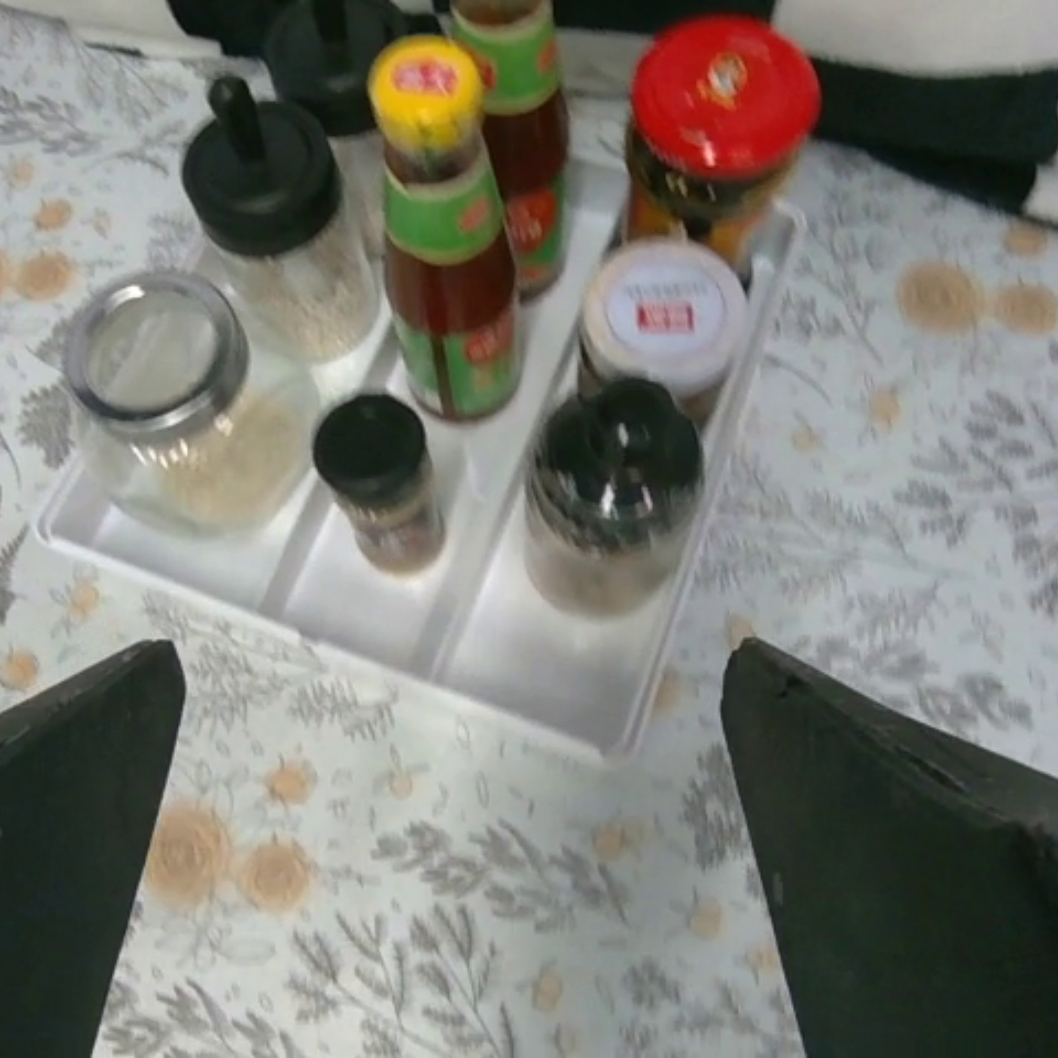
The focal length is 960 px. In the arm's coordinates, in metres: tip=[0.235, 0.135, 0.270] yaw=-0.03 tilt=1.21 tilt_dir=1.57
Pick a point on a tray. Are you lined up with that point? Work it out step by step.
Tray: at (452, 627)
Going straight down, the gripper lands at: (513, 793)
Offset right in the image ≈ -0.025 m
Offset up in the image ≈ 0.071 m
Image right, in the arm's axes = (cos(yaw), sin(yaw)) = (cos(-0.03), sin(-0.03)) = (1.000, -0.030)
Image up, in the arm's axes = (-sin(yaw), cos(yaw)) = (0.030, 1.000)
Move = offset right × image right + offset up × image up = -0.025 × (1.000, -0.030) + 0.071 × (0.030, 1.000) = (-0.023, 0.072) m
Goal = tip + move = (0.235, 0.135) + (-0.023, 0.072) = (0.212, 0.207) m
Distance to move = √((-0.023)² + 0.072²) = 0.076 m
Lined up (within 0.02 m)? 0.076 ≥ 0.02, so no
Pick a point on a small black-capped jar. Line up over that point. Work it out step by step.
Small black-capped jar: at (369, 439)
Going straight down, the gripper lands at: (513, 793)
Offset right in the image ≈ -0.044 m
Offset up in the image ≈ 0.113 m
Image right, in the arm's axes = (cos(yaw), sin(yaw)) = (cos(-0.03), sin(-0.03)) = (1.000, -0.030)
Image up, in the arm's axes = (-sin(yaw), cos(yaw)) = (0.030, 1.000)
Move = offset right × image right + offset up × image up = -0.044 × (1.000, -0.030) + 0.113 × (0.030, 1.000) = (-0.041, 0.114) m
Goal = tip + move = (0.235, 0.135) + (-0.041, 0.114) = (0.194, 0.249) m
Distance to move = √((-0.041)² + 0.114²) = 0.121 m
Lined up before moving (within 0.02 m)? 0.121 ≥ 0.02, so no
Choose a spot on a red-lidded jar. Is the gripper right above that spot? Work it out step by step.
Red-lidded jar: at (726, 87)
Going straight down, the gripper lands at: (513, 793)
Offset right in the image ≈ 0.086 m
Offset up in the image ≈ 0.231 m
Image right, in the arm's axes = (cos(yaw), sin(yaw)) = (cos(-0.03), sin(-0.03)) = (1.000, -0.030)
Image up, in the arm's axes = (-sin(yaw), cos(yaw)) = (0.030, 1.000)
Move = offset right × image right + offset up × image up = 0.086 × (1.000, -0.030) + 0.231 × (0.030, 1.000) = (0.093, 0.228) m
Goal = tip + move = (0.235, 0.135) + (0.093, 0.228) = (0.328, 0.363) m
Distance to move = √(0.093² + 0.228²) = 0.246 m
Lined up (within 0.02 m)? 0.246 ≥ 0.02, so no
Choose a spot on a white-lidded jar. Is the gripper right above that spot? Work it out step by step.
White-lidded jar: at (666, 298)
Going straight down, the gripper lands at: (513, 793)
Offset right in the image ≈ 0.065 m
Offset up in the image ≈ 0.171 m
Image right, in the arm's axes = (cos(yaw), sin(yaw)) = (cos(-0.03), sin(-0.03)) = (1.000, -0.030)
Image up, in the arm's axes = (-sin(yaw), cos(yaw)) = (0.030, 1.000)
Move = offset right × image right + offset up × image up = 0.065 × (1.000, -0.030) + 0.171 × (0.030, 1.000) = (0.070, 0.169) m
Goal = tip + move = (0.235, 0.135) + (0.070, 0.169) = (0.305, 0.304) m
Distance to move = √(0.070² + 0.169²) = 0.183 m
Lined up (within 0.02 m)? 0.183 ≥ 0.02, so no
